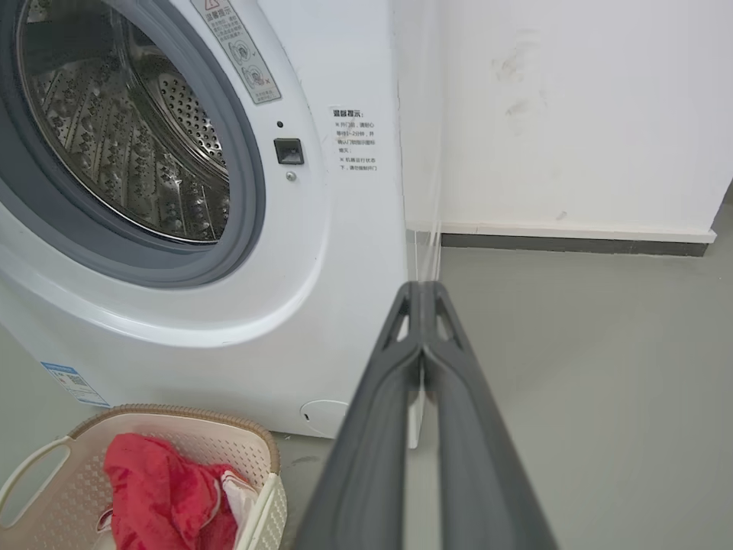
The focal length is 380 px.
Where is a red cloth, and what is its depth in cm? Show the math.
Position in the image: (169, 497)
Edges: (114, 491), (221, 491)
Span in pixels = 221 − 114 = 107 px
Real span ≈ 12.6 cm
Distance = focal length × real span / span in pixels = 380 × 12.6 / 107 = 44.7 cm
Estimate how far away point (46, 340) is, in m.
0.529
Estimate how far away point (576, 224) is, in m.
0.961
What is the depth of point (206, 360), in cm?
49.6
